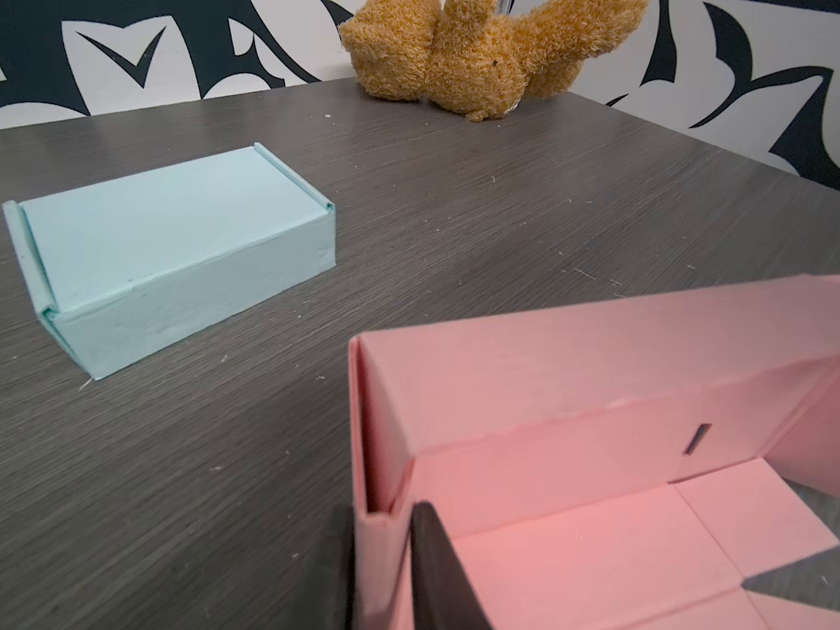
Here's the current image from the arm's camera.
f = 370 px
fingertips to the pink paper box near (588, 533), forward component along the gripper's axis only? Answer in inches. Roughly 1.4 inches
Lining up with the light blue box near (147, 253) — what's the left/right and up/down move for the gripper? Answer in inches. 4.6 inches left, 1.2 inches up
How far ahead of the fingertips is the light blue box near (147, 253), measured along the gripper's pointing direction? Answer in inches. Roughly 4.8 inches
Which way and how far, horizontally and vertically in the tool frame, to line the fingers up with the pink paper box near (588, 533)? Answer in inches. 3.4 inches right, 2.2 inches down
